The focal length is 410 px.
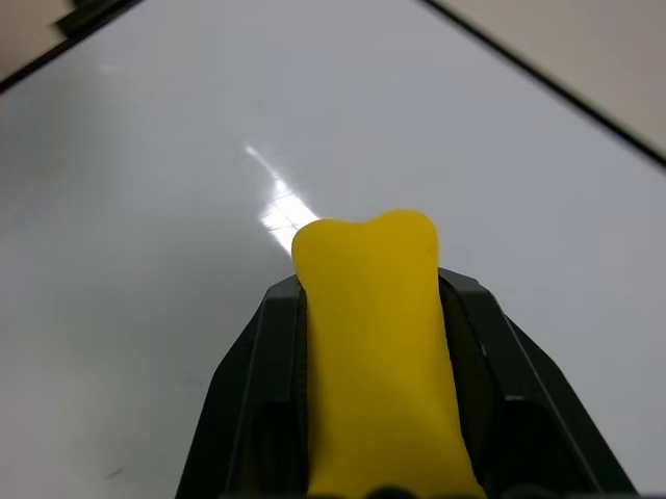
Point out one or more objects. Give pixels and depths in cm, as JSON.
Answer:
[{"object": "yellow eraser", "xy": [368, 343], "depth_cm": 7.3}]

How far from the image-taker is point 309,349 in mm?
74

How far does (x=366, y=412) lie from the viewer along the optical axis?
68 mm

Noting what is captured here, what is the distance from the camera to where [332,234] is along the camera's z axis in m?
0.091

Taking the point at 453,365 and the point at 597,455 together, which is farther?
the point at 453,365

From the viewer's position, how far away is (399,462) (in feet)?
0.216

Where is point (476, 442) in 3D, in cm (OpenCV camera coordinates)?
(2.4, 3.1, 6.6)

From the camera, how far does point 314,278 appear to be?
3.28 inches

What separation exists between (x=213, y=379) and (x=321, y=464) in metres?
0.023

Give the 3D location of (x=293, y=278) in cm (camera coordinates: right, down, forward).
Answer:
(-0.8, 0.7, 9.3)

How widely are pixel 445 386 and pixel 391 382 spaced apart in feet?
0.040

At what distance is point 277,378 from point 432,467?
0.029 m

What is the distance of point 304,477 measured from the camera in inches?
2.65

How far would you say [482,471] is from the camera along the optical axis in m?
0.064

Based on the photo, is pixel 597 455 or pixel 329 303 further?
pixel 329 303

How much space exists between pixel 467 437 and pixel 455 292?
0.025 meters

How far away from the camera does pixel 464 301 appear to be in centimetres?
7.4

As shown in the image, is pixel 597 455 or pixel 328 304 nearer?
pixel 597 455
